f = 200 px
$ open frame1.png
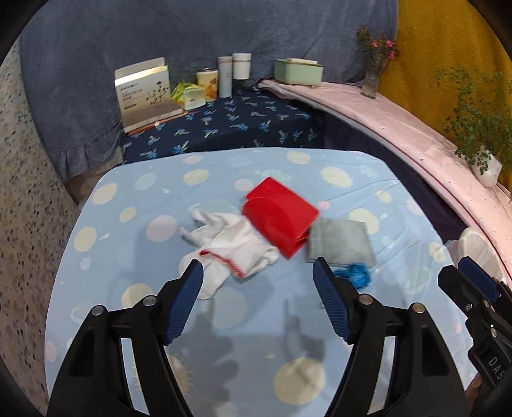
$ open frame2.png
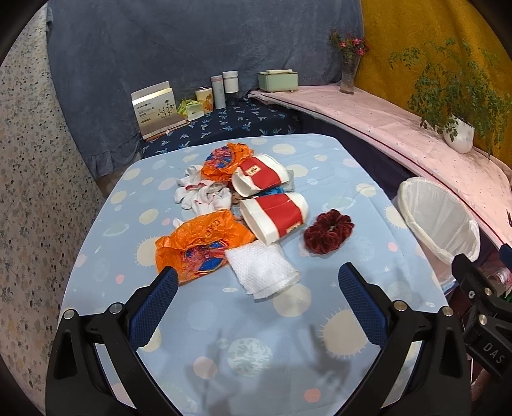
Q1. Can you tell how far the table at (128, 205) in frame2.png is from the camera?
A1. 40 centimetres or so.

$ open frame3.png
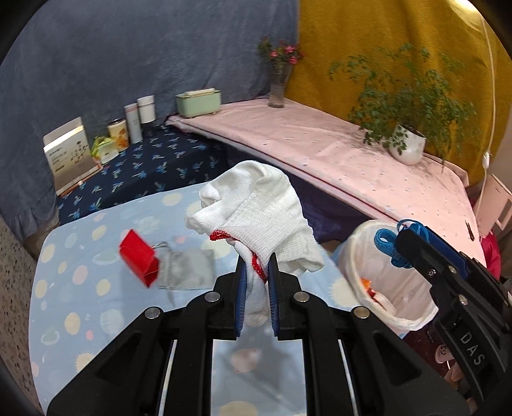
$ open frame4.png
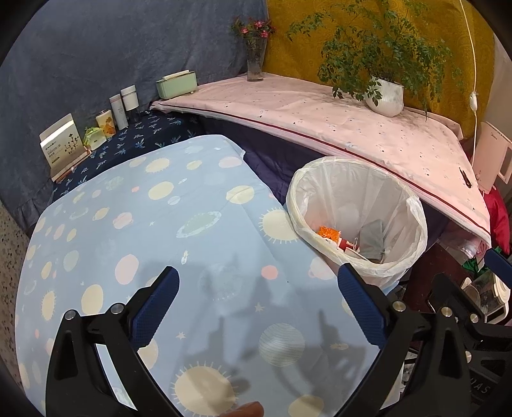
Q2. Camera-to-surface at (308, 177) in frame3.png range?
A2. 50 centimetres, roughly.

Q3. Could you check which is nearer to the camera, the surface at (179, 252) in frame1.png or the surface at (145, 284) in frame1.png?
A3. The surface at (145, 284) in frame1.png, I think.

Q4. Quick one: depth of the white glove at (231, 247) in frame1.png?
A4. 21 centimetres, roughly.

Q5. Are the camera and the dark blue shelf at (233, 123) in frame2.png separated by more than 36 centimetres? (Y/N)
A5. Y

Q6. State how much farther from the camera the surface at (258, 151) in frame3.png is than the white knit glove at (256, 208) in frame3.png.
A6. Roughly 45 centimetres.

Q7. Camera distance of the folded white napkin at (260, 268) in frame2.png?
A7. The folded white napkin at (260, 268) in frame2.png sits about 24 centimetres away.

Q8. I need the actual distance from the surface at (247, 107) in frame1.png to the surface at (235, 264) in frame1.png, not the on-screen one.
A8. Close to 64 centimetres.

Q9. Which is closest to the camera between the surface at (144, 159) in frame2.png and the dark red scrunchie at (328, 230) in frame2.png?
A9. Going with the dark red scrunchie at (328, 230) in frame2.png.

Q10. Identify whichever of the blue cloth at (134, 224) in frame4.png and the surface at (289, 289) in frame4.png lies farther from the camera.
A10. The blue cloth at (134, 224) in frame4.png is farther.

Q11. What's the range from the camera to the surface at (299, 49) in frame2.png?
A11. Estimated at 89 centimetres.

